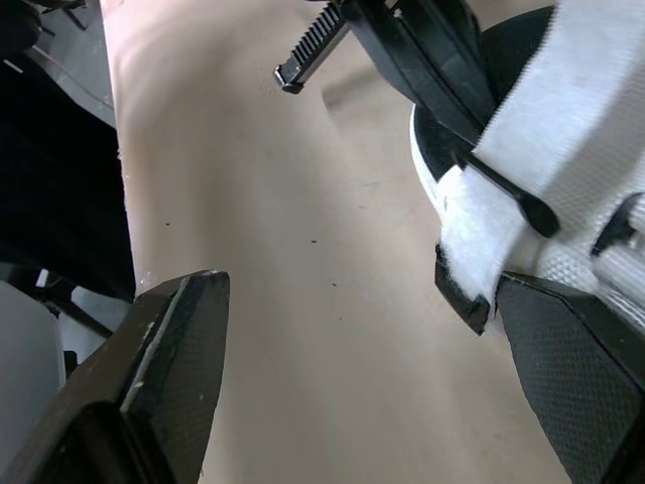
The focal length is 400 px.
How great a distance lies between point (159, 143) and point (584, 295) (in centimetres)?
24.8

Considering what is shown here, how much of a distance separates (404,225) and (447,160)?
1.74 inches

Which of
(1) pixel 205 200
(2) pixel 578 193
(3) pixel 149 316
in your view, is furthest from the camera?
(1) pixel 205 200

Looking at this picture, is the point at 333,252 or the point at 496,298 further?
the point at 333,252

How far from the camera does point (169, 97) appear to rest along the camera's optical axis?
265 mm

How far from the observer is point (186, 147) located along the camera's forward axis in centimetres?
24.0

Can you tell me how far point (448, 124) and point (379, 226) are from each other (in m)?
0.064

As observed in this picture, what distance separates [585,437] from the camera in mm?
66

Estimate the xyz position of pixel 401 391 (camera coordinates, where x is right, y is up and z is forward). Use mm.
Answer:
(27, -52, 140)

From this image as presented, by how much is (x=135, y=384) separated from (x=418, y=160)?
0.116m

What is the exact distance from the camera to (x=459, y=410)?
12.9 cm

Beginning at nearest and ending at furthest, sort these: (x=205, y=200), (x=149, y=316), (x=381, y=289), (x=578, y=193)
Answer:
1. (x=149, y=316)
2. (x=578, y=193)
3. (x=381, y=289)
4. (x=205, y=200)

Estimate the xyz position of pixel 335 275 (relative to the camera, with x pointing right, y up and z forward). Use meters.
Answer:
(0.004, -0.013, 0.170)

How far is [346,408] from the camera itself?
146 mm

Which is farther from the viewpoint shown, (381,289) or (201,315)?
(381,289)

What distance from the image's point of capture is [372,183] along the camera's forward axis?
0.178 metres

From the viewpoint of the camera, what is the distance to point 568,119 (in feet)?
0.283

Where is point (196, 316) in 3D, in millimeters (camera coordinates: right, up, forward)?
(-24, -13, 73)

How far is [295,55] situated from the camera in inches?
6.61

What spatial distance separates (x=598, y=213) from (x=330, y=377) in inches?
4.18

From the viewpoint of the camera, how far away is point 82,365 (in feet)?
0.200
